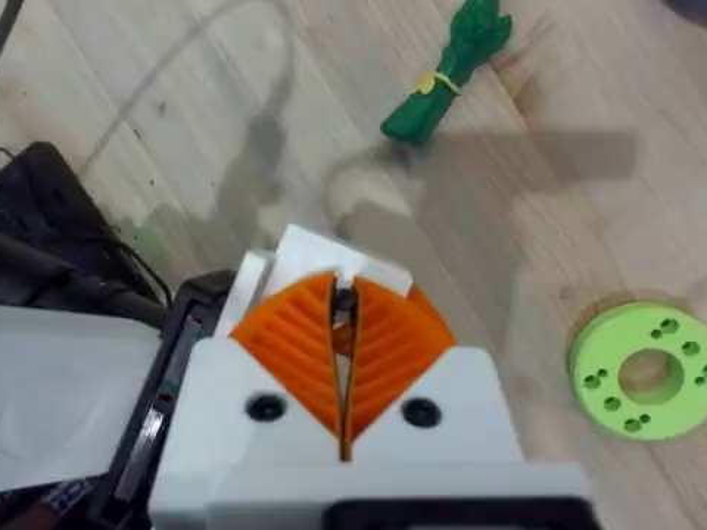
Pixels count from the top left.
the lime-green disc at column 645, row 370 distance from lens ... 368 millimetres.
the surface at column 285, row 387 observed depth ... 130 millimetres.
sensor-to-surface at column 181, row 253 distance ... 400 millimetres.
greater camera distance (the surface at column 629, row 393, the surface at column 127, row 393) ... The surface at column 629, row 393.
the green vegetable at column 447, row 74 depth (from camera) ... 334 millimetres.
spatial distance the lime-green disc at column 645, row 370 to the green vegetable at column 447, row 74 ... 234 millimetres.
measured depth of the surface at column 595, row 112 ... 344 millimetres.
